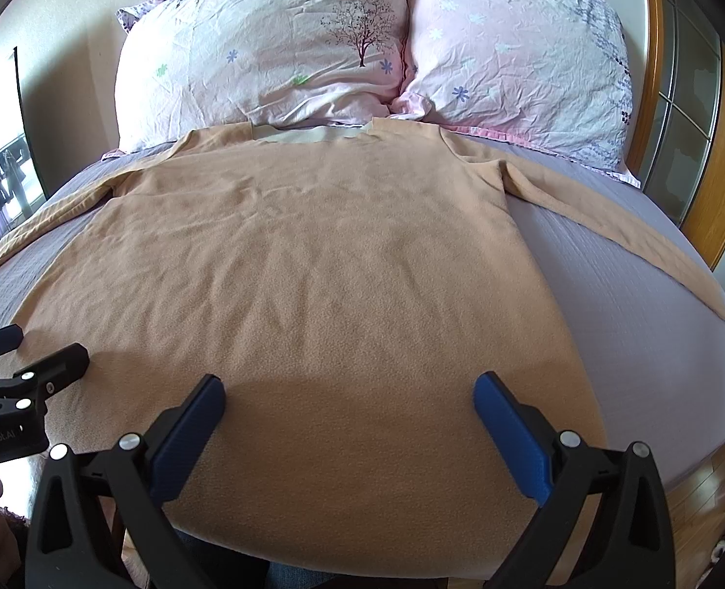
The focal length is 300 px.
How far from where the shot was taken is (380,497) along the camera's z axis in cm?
8.3

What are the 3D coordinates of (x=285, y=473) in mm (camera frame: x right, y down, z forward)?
(-26, 61, 87)

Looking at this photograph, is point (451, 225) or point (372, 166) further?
point (372, 166)

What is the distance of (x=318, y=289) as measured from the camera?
0.151m

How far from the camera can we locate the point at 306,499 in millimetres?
82

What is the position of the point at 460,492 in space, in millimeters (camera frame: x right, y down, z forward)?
(34, 68, 83)

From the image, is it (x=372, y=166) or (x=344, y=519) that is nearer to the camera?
(x=344, y=519)

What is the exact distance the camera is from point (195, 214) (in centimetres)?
20.8

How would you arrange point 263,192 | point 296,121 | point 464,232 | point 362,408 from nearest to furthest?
point 362,408 < point 464,232 < point 263,192 < point 296,121

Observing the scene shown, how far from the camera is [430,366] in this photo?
0.397 feet

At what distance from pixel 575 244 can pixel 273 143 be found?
0.347 meters

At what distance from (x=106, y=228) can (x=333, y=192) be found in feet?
0.706

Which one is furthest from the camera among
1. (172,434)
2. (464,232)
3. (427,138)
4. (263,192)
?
(427,138)

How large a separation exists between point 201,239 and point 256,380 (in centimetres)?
12.1

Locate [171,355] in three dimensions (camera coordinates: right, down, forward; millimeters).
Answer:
(-89, 28, 118)

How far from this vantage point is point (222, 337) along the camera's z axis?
12.8 cm

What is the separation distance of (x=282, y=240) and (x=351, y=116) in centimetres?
29.9

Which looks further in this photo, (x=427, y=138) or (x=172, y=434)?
(x=427, y=138)

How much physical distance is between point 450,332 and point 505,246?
0.271 ft

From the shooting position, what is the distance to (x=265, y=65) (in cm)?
31.7

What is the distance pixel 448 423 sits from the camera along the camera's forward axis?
0.336ft

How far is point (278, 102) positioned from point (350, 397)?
41.8 cm

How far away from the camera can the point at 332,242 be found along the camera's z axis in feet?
0.590
